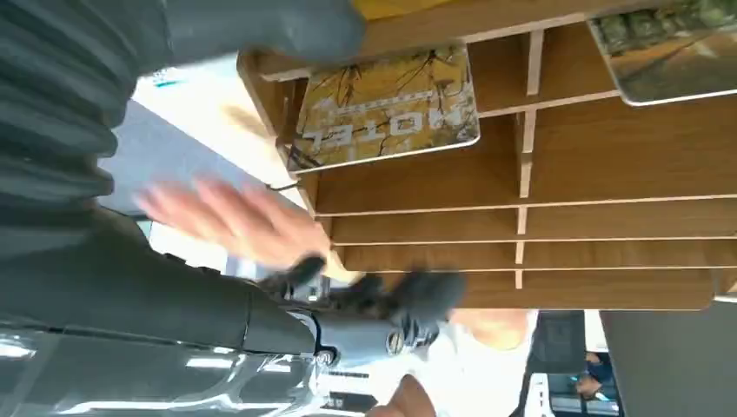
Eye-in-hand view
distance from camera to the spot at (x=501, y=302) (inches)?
9.6
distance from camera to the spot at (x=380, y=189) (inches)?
7.9
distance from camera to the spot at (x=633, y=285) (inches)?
8.9
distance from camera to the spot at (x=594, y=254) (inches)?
8.2
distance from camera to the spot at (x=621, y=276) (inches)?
9.0
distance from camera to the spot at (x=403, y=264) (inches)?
9.2
